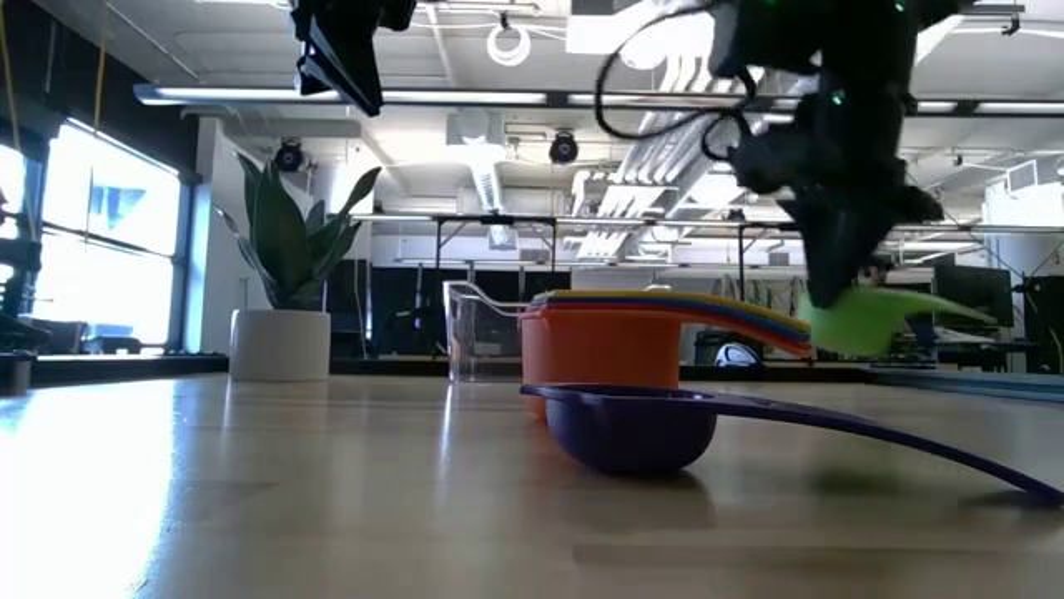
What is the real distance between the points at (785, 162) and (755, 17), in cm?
10.3
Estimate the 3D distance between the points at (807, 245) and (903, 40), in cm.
13.9
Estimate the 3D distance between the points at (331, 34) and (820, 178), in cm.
38.5
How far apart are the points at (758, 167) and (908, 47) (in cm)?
13.3
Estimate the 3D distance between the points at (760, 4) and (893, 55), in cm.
9.2
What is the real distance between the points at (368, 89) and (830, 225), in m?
0.375
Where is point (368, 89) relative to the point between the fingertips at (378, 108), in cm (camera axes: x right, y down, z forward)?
-0.5, -1.2, -1.3
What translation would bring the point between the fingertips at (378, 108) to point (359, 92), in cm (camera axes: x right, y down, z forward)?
-1.2, -1.0, -1.1
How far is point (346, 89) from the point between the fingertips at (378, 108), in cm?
3.2
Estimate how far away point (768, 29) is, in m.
0.347
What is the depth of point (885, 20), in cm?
34.6
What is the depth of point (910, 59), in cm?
35.0
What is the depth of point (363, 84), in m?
0.455
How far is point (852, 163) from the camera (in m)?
0.320
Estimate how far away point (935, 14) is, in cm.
36.0
